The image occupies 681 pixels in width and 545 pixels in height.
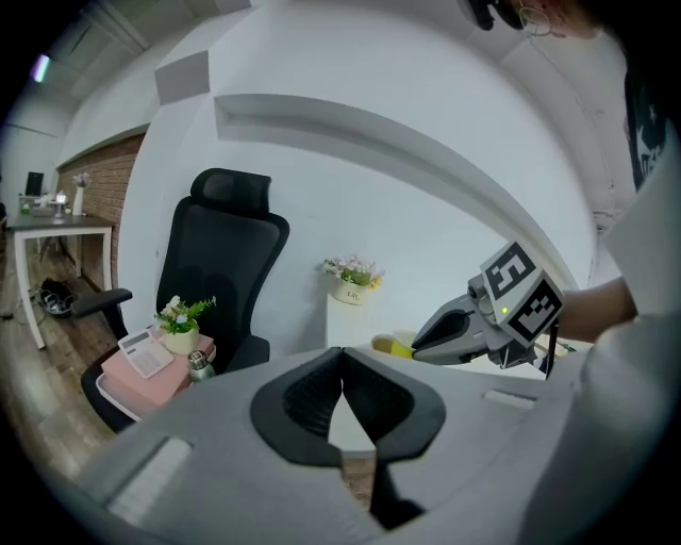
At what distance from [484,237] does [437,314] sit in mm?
887

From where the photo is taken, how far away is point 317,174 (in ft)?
2.031

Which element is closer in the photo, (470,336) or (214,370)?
(470,336)

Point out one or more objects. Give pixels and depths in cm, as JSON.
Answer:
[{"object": "cup", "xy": [395, 344], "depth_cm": 23.4}]

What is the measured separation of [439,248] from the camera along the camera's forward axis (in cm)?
71.5

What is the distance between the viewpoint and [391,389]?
0.064 m

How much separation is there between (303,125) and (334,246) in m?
0.586

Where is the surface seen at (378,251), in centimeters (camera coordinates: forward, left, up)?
(69.4, -16.7, 8.5)

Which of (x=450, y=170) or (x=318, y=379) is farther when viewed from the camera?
(x=450, y=170)

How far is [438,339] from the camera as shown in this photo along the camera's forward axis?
20.8 cm

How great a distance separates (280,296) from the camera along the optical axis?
68.8cm

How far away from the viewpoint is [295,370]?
0.241ft

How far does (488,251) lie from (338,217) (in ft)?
2.941

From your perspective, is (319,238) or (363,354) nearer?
(363,354)

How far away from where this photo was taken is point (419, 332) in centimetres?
22.3

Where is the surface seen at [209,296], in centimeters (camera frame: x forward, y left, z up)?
(48.7, 48.0, -9.4)

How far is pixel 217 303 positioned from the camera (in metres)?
0.496

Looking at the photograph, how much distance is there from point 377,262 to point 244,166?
2.445ft
